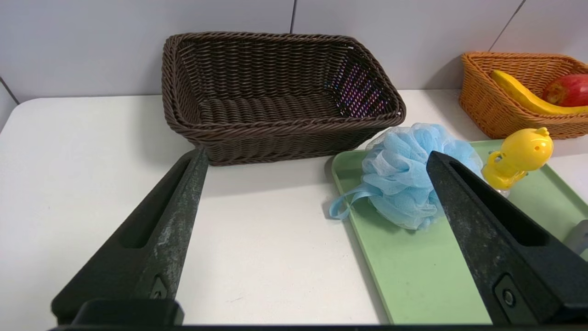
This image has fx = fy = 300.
1. What is the direct line distance between the banana at (513,85) and the dark basket at (276,97) in centimeters? Number only.
45.3
2. Guess the length of the dark basket at (276,97). Measure in centimeters. Number only.
29.3
3. Planning a pinch grasp: is the dark basket at (276,97) narrower than the 40 centimeters finger gap? True or false?
true
